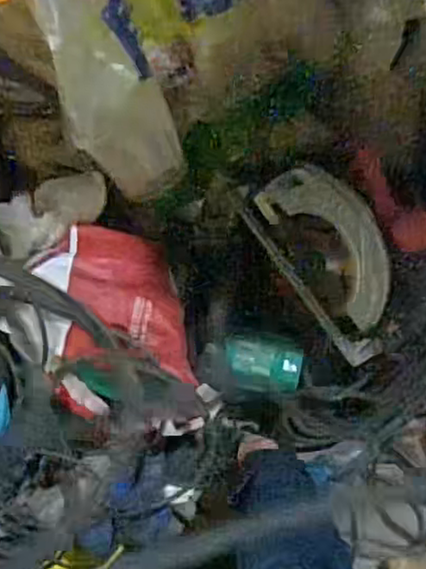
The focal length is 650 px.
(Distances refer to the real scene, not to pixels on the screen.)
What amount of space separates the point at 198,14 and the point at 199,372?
0.436m

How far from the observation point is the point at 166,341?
32.85 inches

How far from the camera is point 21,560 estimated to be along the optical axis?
944 mm

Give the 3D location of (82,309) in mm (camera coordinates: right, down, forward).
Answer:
(-170, 35, 843)

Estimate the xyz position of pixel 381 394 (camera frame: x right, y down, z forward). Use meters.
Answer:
(0.268, 0.177, 1.032)

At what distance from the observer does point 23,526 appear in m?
0.952

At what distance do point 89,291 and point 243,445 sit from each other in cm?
33.8

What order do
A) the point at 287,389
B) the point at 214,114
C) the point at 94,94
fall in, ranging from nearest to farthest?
the point at 94,94 → the point at 214,114 → the point at 287,389

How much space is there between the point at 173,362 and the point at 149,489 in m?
0.245

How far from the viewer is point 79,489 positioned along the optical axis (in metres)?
0.889

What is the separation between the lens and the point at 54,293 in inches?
33.38

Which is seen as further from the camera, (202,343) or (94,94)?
(202,343)

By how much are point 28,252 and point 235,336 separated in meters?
0.315

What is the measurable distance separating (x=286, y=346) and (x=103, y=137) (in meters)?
0.387

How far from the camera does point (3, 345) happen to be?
95.8 cm

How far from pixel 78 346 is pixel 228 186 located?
294 millimetres

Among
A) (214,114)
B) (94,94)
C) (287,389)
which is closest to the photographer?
(94,94)

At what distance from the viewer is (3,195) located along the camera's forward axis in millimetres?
938

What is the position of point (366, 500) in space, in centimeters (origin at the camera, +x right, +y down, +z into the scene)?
(25.7, 35.8, 104.4)

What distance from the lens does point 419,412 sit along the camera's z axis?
1064mm

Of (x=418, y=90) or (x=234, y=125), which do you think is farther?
(x=418, y=90)

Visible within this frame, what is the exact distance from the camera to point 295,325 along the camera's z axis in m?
0.949
